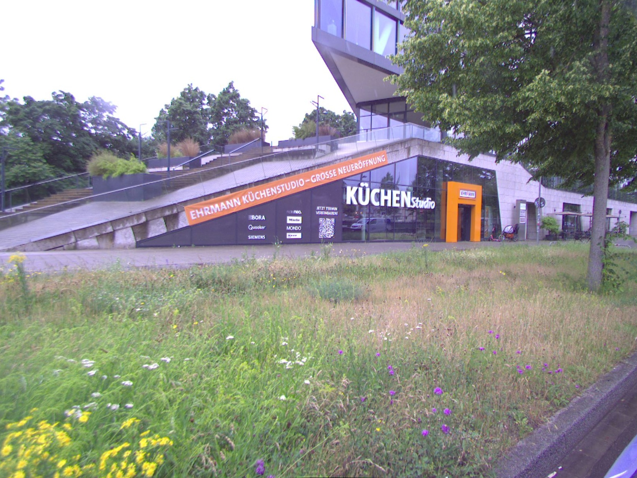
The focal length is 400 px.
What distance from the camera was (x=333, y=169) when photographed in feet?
68.0

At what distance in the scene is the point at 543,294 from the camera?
21.4ft

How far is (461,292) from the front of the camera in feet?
22.4

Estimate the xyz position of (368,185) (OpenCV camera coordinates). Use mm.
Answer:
(2800, -2892, 22008)

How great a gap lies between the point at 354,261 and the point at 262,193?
923cm

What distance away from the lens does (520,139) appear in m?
9.38

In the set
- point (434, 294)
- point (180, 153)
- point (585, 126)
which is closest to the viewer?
point (434, 294)

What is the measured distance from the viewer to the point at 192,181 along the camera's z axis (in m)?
20.3

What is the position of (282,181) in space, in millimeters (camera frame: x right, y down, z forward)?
(-1742, -2663, 19042)

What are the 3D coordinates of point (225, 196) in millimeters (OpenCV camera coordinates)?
(-4052, -1782, 17485)

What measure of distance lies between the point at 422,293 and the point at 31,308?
5.59 metres

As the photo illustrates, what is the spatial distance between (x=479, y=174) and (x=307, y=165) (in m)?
35.6

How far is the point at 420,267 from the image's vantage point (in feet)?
33.6

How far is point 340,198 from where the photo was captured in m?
21.1

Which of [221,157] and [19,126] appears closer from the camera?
[221,157]

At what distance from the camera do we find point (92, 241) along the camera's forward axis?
14737 mm

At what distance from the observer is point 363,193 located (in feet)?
72.6

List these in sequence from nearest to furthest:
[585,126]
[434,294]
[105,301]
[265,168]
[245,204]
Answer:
[105,301], [434,294], [585,126], [245,204], [265,168]

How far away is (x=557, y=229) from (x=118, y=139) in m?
44.0

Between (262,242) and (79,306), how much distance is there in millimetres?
13733

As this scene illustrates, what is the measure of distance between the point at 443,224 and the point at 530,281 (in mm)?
19335

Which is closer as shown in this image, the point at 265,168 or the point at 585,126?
the point at 585,126

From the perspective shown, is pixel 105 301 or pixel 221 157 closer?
pixel 105 301
